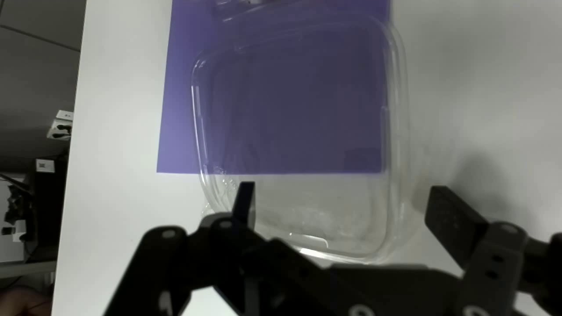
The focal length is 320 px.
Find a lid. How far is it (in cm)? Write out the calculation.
Pixel: (301, 109)
Edges: (293, 21), (311, 254)
Size in pixels = √((311 - 293)² + (254 - 21)²) = 234 px
Actual size ≈ 17.4 cm
Distance from the camera = focal length × actual size / size in pixels = 320 × 17.4 / 234 = 23.8 cm
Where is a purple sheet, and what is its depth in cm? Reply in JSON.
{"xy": [297, 155], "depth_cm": 23.4}
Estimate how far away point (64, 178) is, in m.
1.86
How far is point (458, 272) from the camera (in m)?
0.16
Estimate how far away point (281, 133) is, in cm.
24.5
